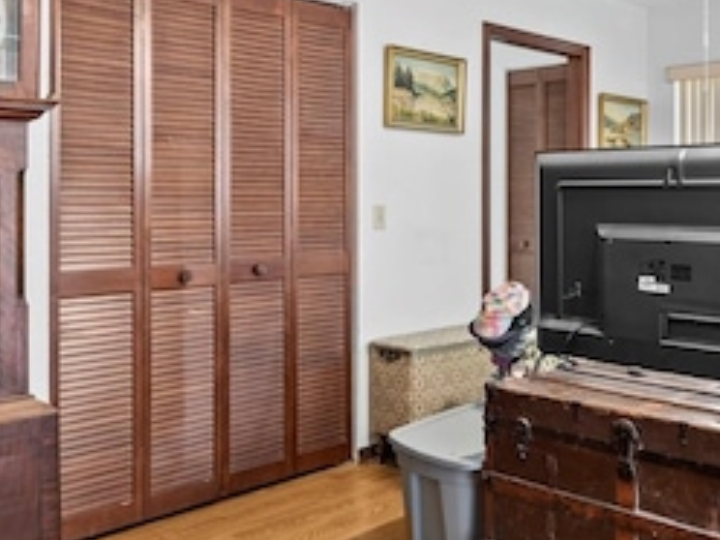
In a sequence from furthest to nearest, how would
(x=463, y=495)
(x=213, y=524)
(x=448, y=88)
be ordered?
(x=448, y=88)
(x=213, y=524)
(x=463, y=495)

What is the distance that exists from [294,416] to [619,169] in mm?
2144

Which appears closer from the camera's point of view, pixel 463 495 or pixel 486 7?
pixel 463 495

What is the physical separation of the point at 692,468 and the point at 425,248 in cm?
247

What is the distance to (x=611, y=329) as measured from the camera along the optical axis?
2398 millimetres

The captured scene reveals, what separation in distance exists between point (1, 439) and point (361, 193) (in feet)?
5.98

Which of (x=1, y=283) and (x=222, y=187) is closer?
(x=1, y=283)

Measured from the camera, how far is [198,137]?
3.73 m

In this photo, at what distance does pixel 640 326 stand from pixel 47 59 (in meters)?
2.22

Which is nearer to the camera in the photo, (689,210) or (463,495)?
(689,210)

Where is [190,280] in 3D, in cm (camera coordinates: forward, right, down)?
(374, -61, 3)

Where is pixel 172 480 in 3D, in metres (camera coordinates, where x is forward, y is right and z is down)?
(3.74, -0.66, 0.78)

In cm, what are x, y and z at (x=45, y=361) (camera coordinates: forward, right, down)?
(344, -102, 30)

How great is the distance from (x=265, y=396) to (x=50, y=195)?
3.80ft

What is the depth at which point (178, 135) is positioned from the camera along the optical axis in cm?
369

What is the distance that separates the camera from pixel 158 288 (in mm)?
3676

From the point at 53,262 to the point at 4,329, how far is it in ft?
1.57

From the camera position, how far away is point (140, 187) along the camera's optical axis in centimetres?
361

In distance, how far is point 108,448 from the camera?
3582 mm

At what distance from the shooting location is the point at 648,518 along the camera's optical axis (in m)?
2.21

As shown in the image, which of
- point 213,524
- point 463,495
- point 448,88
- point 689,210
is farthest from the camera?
point 448,88

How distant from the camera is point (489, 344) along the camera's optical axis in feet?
9.10

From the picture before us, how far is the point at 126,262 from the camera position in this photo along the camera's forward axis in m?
3.59
